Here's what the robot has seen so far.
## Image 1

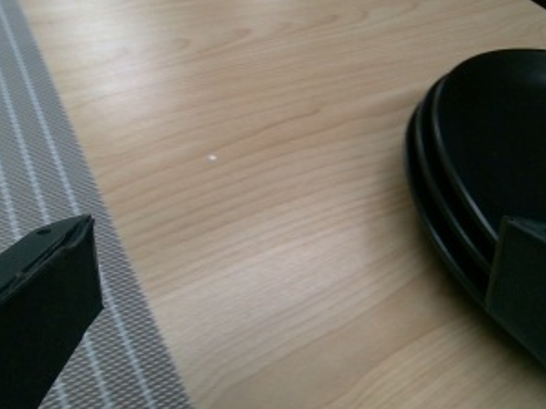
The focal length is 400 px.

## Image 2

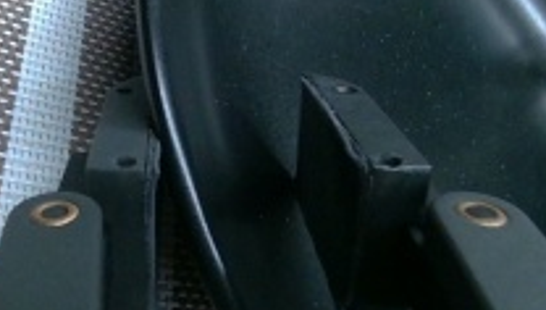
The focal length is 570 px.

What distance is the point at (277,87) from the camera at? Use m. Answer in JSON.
{"answer_m": 0.118}
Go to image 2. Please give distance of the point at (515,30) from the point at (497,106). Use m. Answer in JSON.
{"answer_m": 0.038}
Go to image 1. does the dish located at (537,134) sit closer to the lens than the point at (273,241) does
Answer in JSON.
{"answer": false}
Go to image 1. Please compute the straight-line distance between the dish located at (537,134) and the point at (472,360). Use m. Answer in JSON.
{"answer_m": 0.134}
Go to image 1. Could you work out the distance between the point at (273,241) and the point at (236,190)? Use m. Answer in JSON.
{"answer_m": 0.034}
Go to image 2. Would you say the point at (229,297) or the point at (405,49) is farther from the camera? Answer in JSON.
{"answer": "point at (405,49)"}
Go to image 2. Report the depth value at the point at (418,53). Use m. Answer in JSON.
{"answer_m": 0.176}
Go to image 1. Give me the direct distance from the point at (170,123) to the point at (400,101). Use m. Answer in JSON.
{"answer_m": 0.159}
